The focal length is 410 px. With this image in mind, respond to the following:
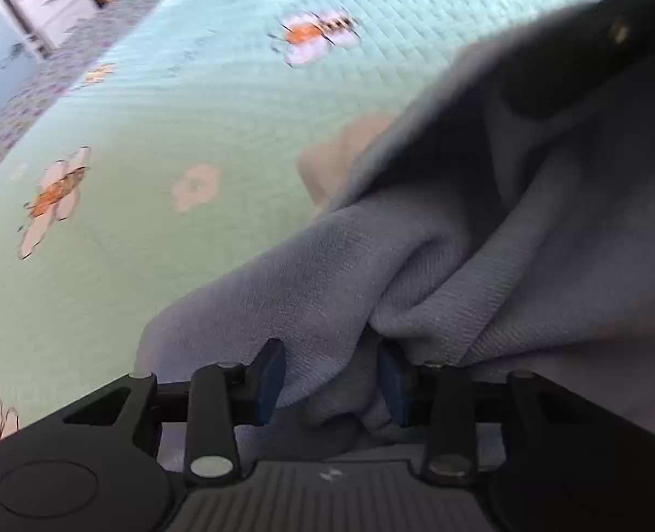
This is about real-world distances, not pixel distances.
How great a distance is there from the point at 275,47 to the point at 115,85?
0.32 meters

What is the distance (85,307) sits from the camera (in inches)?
11.31

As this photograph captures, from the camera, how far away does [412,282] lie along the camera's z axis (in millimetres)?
131

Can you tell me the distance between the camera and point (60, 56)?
0.98 metres

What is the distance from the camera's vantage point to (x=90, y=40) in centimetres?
91.4

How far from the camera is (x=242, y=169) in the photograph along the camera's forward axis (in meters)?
0.31

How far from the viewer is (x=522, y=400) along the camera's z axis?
7.6 centimetres

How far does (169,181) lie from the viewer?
0.34 m

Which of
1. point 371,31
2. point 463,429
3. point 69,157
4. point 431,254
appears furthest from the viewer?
point 69,157

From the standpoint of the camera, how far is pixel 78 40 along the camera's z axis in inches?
39.62

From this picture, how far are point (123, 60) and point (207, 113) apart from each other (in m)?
0.43

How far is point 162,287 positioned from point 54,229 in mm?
219

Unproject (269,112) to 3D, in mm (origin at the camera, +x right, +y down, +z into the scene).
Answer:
(-52, -135, 340)

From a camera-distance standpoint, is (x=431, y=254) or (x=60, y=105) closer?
(x=431, y=254)

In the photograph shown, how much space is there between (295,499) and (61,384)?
287mm

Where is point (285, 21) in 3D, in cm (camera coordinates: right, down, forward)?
(-5.5, -31.3, 45.2)

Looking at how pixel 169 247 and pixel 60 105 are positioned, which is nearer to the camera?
pixel 169 247
